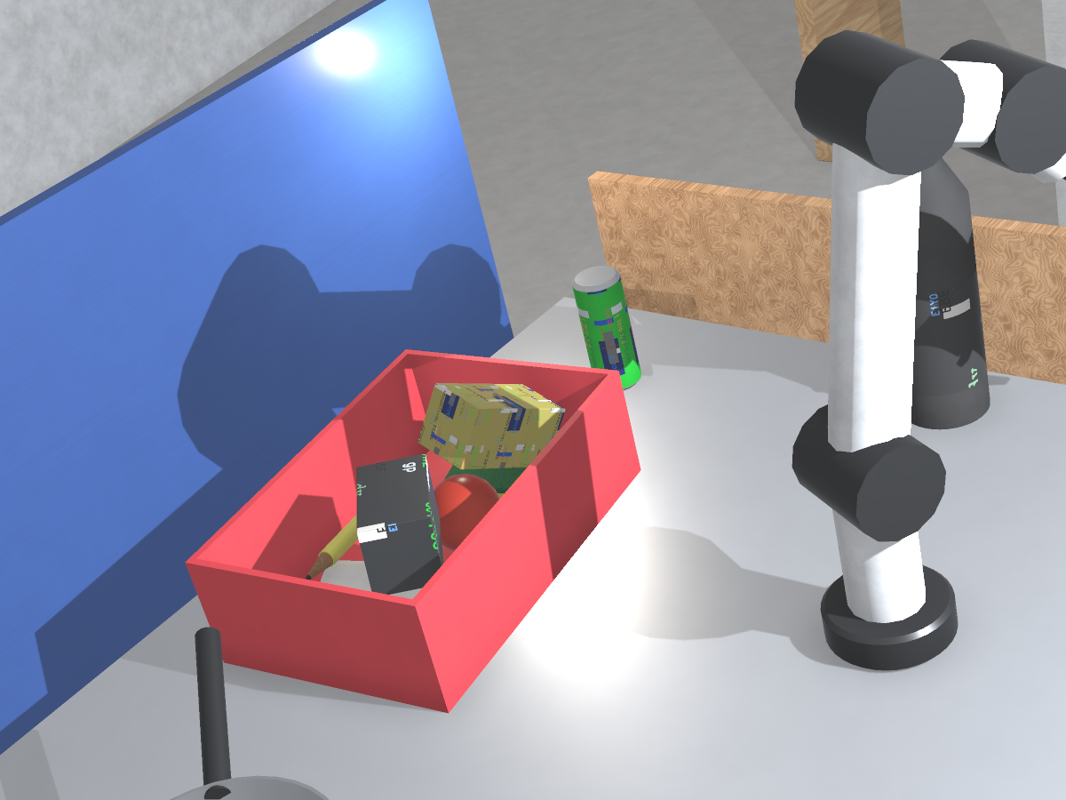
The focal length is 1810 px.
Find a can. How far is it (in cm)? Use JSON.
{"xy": [607, 323], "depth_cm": 194.9}
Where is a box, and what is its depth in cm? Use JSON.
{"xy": [489, 425], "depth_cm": 174.4}
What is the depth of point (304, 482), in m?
1.793
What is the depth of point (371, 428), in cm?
187.9
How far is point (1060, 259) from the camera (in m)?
1.869
